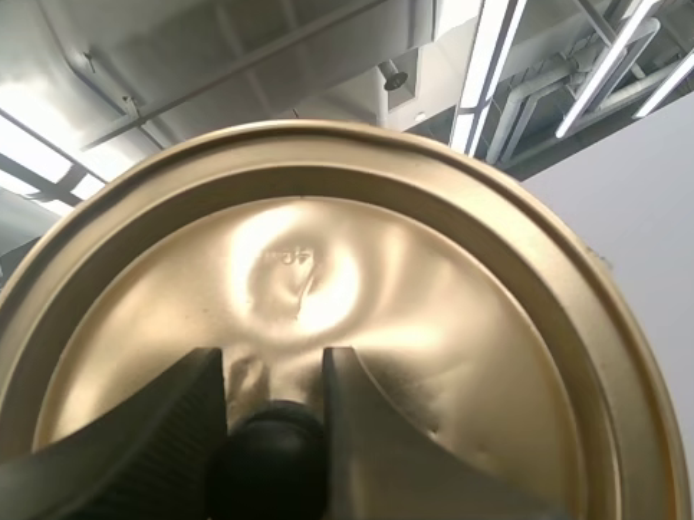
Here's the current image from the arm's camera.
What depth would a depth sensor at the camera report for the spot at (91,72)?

around 1.75 m

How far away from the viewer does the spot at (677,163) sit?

around 0.67 m

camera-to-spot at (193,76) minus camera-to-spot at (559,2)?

around -0.86 m

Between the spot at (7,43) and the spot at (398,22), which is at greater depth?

the spot at (398,22)

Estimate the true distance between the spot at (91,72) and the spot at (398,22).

around 1.08 m

